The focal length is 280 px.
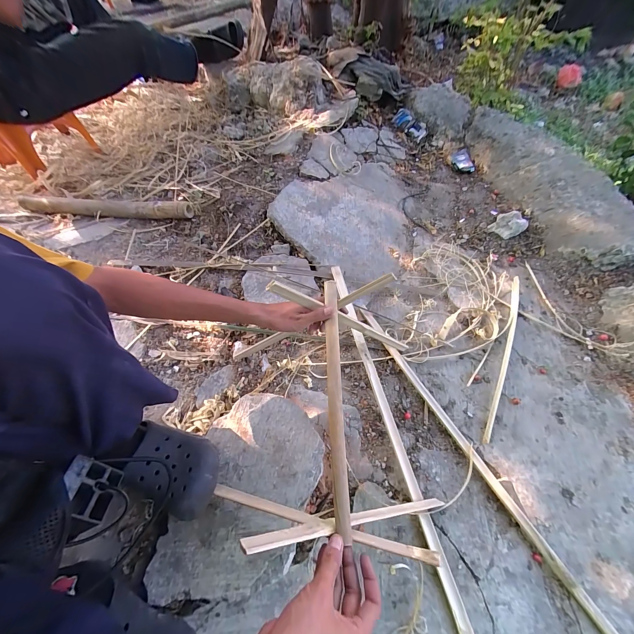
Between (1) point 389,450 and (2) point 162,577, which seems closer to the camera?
(2) point 162,577

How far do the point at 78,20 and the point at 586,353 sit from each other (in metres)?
2.232

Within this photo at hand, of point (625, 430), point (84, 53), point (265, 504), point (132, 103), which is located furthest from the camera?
point (132, 103)

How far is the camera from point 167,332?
0.718 metres

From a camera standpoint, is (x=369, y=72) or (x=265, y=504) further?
(x=369, y=72)

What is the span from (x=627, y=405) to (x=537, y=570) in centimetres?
45.6

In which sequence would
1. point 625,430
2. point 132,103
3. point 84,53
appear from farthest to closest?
point 132,103
point 84,53
point 625,430

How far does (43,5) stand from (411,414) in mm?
1957

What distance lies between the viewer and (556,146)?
106.0 centimetres

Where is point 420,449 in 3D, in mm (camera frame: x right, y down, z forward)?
(227, 291, 607)

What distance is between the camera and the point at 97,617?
35.8 cm

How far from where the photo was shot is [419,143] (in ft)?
3.897

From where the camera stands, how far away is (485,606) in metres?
0.481

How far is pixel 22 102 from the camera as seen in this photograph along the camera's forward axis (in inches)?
36.22

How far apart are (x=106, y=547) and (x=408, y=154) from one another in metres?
1.518

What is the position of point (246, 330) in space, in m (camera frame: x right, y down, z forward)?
(-0.184, 0.035, 0.716)

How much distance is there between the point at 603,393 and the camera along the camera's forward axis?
68.5 cm

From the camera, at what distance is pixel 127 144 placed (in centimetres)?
126.4

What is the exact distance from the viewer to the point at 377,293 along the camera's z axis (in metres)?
0.813

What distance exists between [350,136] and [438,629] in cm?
142.6

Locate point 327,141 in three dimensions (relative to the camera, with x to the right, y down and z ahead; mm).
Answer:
(42, -681, 1069)

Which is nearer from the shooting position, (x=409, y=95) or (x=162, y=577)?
(x=162, y=577)

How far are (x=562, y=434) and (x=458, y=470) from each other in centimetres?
27.7
